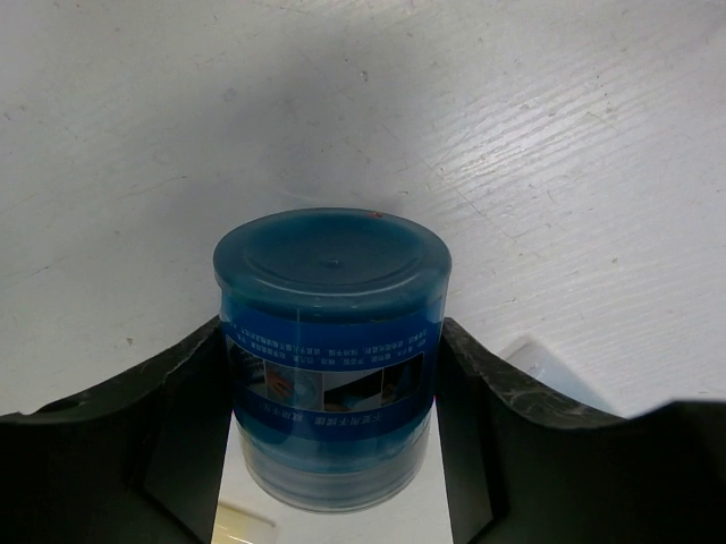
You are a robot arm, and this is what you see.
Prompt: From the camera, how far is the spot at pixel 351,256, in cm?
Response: 11.6cm

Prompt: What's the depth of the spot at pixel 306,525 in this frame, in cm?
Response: 22.7cm

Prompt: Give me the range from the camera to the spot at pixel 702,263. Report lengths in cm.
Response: 16.1cm

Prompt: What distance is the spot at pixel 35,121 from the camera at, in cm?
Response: 13.8cm

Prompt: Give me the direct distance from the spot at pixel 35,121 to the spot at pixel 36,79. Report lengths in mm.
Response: 13mm

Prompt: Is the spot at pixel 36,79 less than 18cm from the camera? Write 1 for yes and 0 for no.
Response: 1

